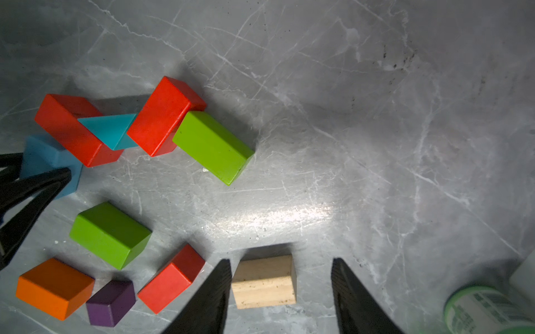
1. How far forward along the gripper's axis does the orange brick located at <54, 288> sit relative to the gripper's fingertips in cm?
6.5 cm.
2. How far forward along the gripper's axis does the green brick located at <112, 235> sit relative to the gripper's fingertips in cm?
7.2 cm.
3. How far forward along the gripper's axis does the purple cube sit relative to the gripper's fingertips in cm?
5.5 cm.
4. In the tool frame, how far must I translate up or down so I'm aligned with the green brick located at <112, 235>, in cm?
5.4 cm down.
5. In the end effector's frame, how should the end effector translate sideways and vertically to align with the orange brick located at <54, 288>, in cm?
24.7 cm left, 12.3 cm down.
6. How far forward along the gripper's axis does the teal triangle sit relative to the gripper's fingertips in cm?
9.3 cm.
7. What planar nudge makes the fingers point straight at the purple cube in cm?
17.8 cm left, 13.0 cm down.
